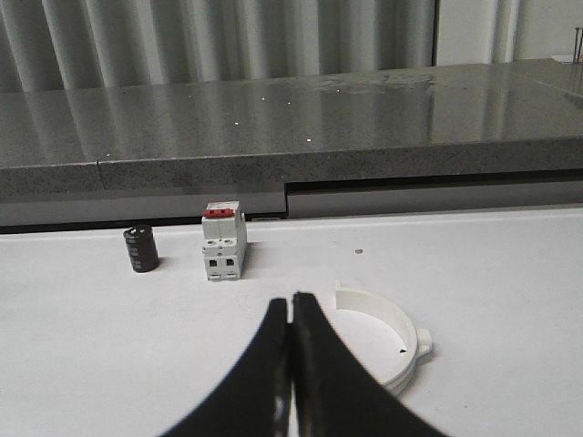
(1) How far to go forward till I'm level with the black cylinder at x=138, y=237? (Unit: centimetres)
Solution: 34.6 centimetres
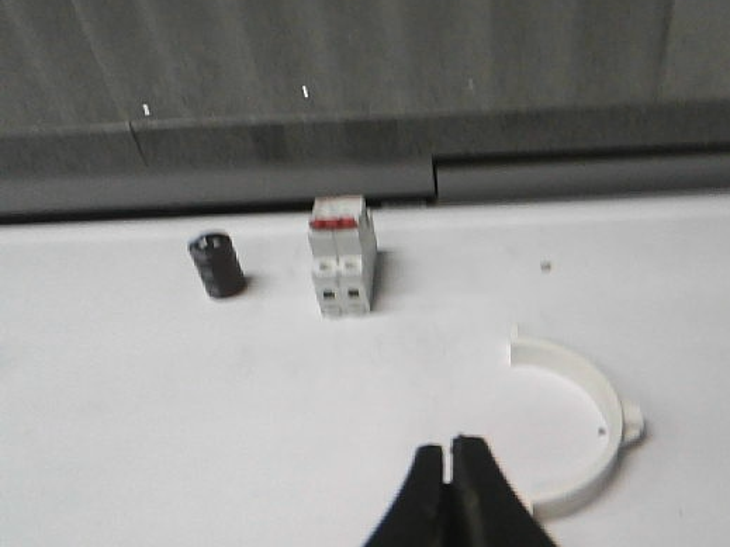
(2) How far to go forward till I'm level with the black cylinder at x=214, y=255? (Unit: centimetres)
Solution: 37.6 centimetres
